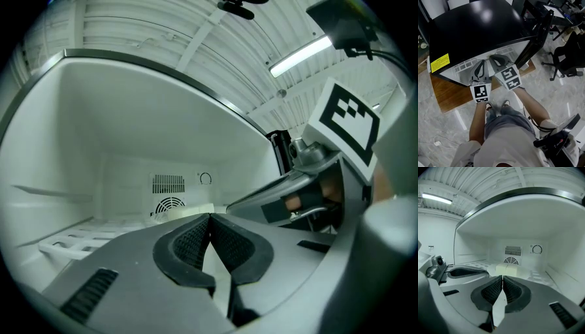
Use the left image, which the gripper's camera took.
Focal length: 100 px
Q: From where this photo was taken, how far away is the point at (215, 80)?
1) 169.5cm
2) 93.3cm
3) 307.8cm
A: 1
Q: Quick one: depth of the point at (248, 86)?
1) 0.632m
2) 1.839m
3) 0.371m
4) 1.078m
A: 2
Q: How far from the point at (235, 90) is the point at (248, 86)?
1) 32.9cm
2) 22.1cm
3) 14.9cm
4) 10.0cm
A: 1
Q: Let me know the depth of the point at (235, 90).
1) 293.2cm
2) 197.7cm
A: 2
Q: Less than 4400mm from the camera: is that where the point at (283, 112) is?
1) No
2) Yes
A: 2
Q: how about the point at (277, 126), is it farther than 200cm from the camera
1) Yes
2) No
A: 1
